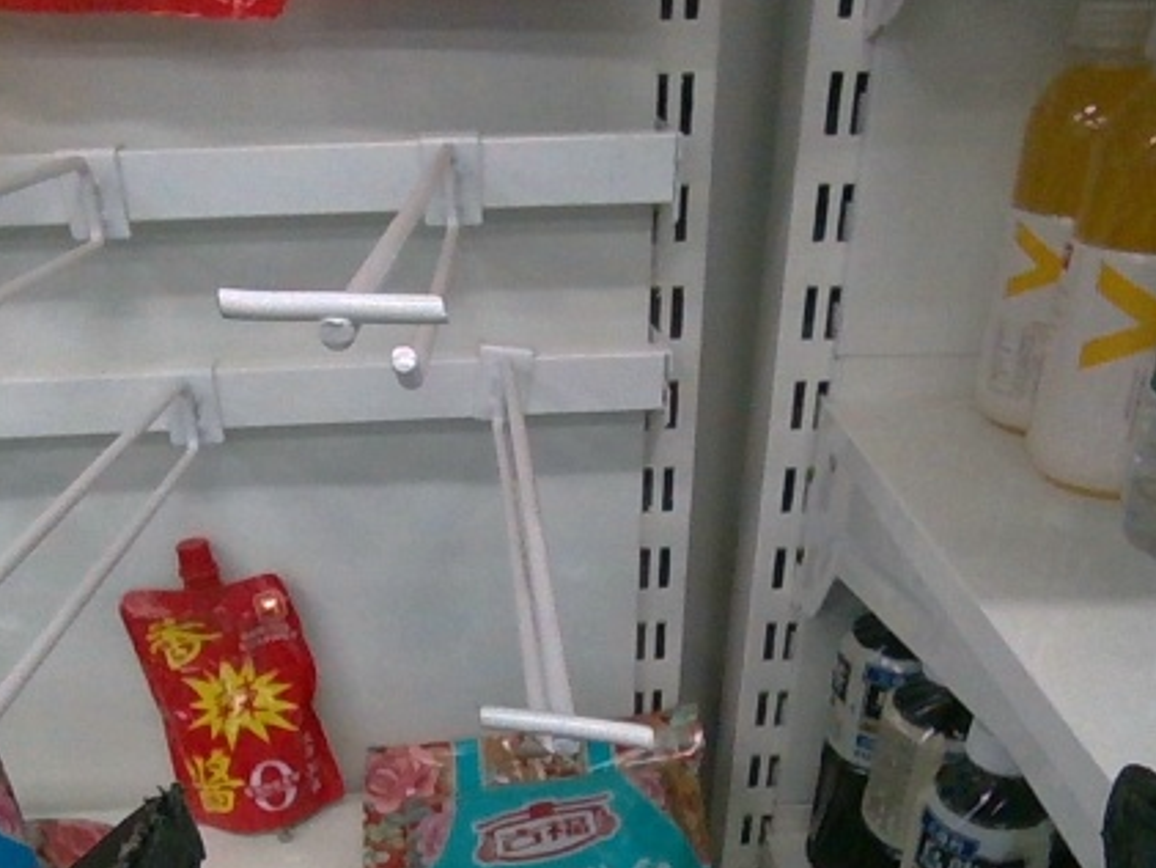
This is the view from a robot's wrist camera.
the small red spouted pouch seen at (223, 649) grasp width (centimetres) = 8.8
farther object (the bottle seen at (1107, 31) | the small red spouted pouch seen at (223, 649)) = small red spouted pouch
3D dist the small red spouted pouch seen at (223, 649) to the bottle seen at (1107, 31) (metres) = 0.497
